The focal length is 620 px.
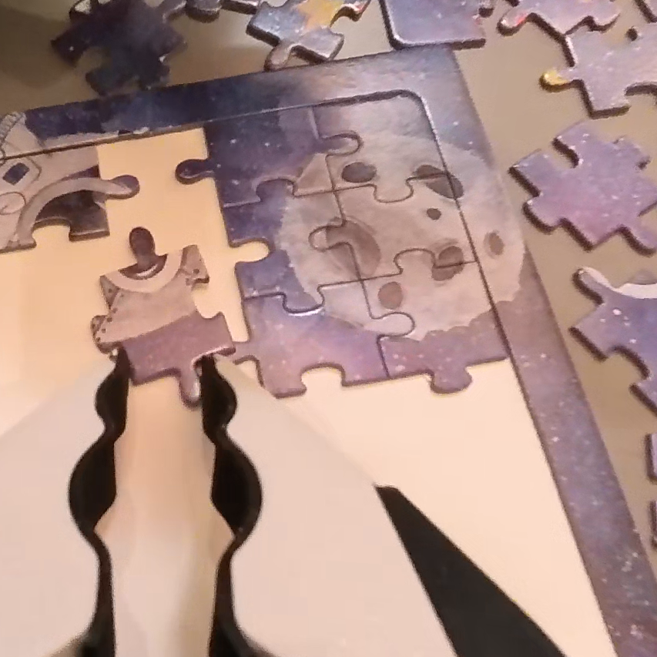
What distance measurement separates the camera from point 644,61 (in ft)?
0.72

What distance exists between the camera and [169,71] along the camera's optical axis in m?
0.19

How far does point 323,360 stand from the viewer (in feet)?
0.53

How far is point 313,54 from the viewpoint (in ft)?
0.65

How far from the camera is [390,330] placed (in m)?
0.17

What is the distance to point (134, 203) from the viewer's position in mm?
166

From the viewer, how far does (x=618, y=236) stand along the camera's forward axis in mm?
196

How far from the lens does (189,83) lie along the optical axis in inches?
7.27

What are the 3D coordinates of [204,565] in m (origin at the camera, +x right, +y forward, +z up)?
(-0.029, 0.133, -0.054)

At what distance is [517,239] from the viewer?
18.7 cm
